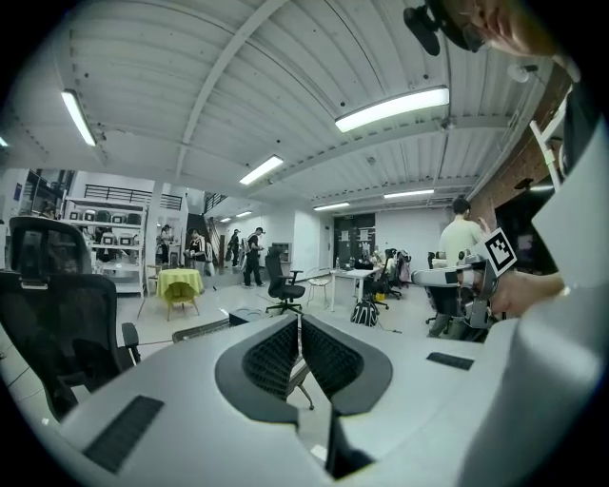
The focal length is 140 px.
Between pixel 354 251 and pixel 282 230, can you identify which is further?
pixel 354 251

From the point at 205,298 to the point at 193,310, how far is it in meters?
0.666

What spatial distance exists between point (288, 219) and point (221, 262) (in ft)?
11.291

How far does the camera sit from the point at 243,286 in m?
3.847

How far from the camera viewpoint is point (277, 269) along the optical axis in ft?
7.760

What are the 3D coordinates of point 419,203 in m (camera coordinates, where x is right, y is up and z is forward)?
(3.982, 1.421, 4.040)

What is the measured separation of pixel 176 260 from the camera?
4445mm

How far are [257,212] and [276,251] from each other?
3.857 m

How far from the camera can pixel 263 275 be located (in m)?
4.591

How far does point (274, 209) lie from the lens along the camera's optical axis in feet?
17.012

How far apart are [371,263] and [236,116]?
3480mm

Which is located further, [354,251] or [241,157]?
[354,251]

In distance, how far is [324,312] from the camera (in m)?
2.485

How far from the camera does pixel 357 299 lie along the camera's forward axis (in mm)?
3135

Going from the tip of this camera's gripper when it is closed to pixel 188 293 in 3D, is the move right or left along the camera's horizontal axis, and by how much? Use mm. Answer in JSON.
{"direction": "left", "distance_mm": 1890}

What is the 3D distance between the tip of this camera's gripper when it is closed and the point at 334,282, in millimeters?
2570

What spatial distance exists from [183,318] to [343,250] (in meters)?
5.590

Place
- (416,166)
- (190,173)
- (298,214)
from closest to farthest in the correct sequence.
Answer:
1. (416,166)
2. (190,173)
3. (298,214)

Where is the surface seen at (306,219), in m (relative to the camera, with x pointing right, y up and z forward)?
(0.140, 0.891, 5.015)

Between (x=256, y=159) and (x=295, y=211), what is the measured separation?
2221 mm

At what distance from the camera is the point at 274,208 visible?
5188 millimetres

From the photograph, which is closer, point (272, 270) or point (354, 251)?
point (272, 270)

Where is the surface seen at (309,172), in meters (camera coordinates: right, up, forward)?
(0.161, 1.693, 3.170)

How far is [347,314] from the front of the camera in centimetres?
239.7

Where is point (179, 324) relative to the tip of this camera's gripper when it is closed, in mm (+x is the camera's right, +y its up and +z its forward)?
(-1777, -1103, 1408)

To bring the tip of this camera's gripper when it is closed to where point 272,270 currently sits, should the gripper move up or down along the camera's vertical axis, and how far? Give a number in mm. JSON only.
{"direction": "down", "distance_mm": 367}

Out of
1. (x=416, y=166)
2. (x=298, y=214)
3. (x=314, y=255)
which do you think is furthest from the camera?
(x=314, y=255)
